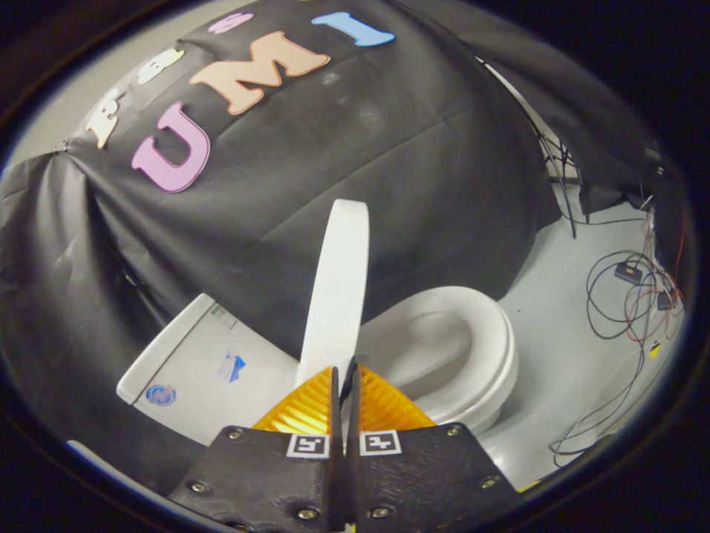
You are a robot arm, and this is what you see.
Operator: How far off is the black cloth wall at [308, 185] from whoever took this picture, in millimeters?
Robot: Roughly 637 millimeters
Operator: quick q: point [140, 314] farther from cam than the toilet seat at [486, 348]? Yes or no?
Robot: Yes
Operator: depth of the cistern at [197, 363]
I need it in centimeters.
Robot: Roughly 32.8 centimeters
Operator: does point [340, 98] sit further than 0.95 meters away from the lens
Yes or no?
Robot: No
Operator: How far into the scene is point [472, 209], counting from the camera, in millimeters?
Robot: Roughly 667 millimeters
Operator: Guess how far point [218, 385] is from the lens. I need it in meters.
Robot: Roughly 0.328 meters
